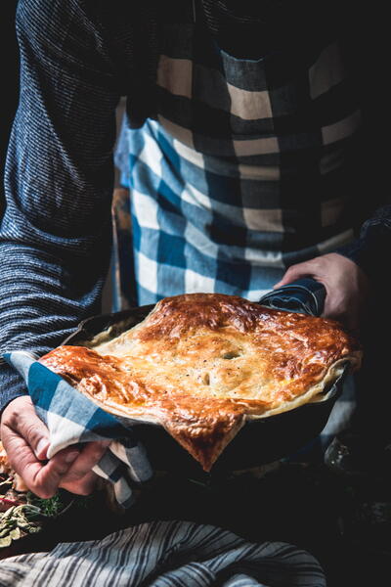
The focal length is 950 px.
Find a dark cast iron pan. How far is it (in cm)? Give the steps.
Location: (244, 442)
Opposite edges: (63, 342), (299, 448)
Apparent size = √((299 - 63)² + (448 - 342)²) = 259 px
Physical size ≈ 22.3 cm
Depth = focal length · physical size / apparent size = 950 · 22.3 / 259 = 81.8 cm
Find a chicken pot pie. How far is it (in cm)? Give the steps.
Location: (210, 367)
Opposite edges: (49, 367), (360, 355)
Apparent size = √((360 - 49)² + (367 - 355)²) = 311 px
Physical size ≈ 28.8 cm
Depth = focal length · physical size / apparent size = 950 · 28.8 / 311 = 88.0 cm
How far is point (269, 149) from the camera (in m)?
1.095
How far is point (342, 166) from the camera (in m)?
1.135
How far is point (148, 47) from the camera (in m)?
1.035
